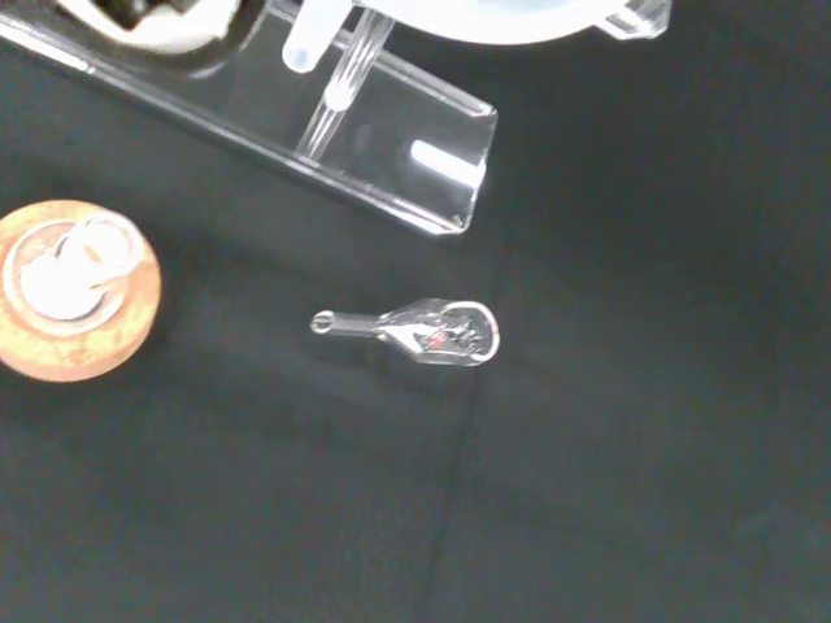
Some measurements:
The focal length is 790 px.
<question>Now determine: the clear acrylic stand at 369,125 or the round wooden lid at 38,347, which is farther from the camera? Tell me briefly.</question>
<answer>Looks like the clear acrylic stand.</answer>
